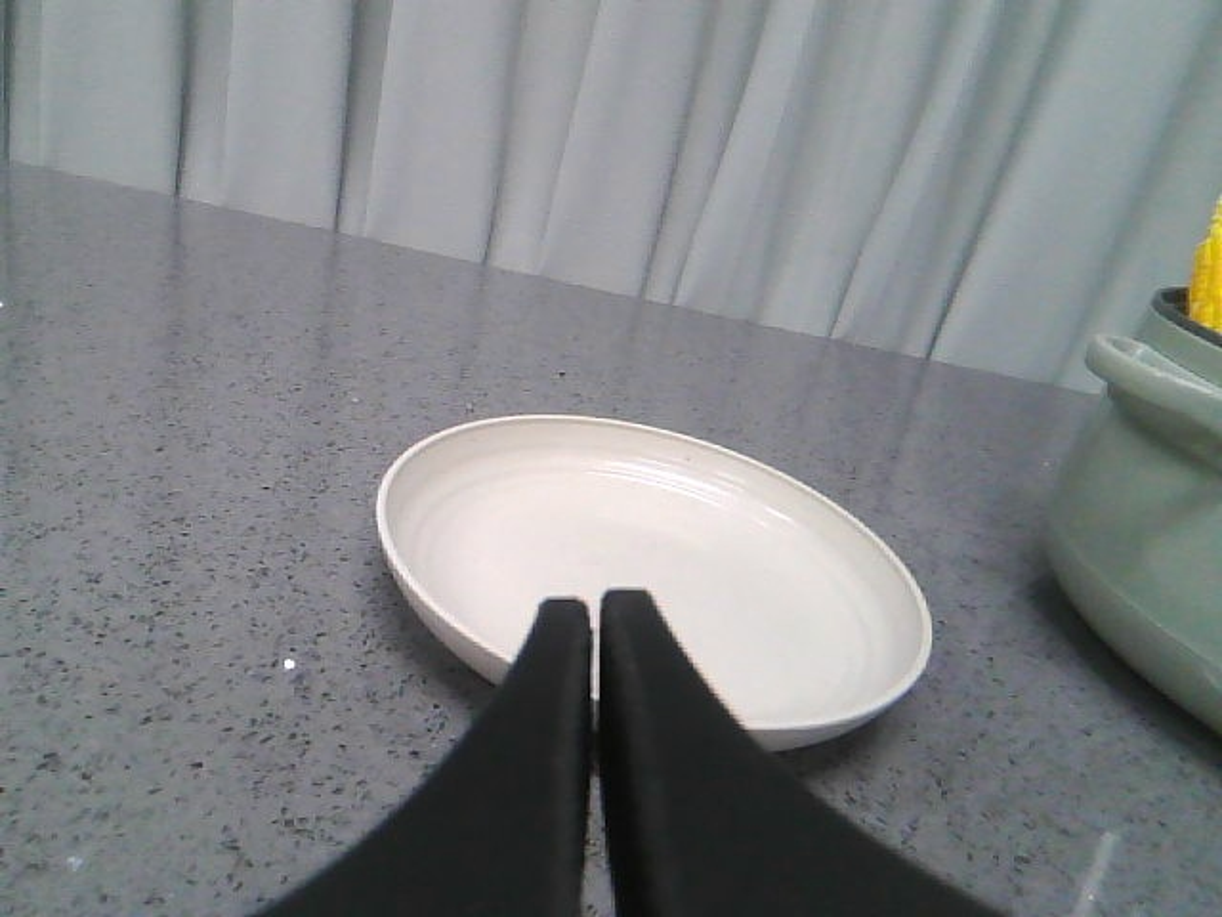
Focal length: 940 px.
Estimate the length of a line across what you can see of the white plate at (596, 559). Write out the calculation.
Actual size ≈ 18.9 cm
Endpoints: (375, 506), (930, 641)
Size in the image = √((930 − 375)² + (641 − 506)²) = 571 px
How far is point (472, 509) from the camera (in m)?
0.365
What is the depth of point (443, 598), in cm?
31.0
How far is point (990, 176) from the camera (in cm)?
73.2
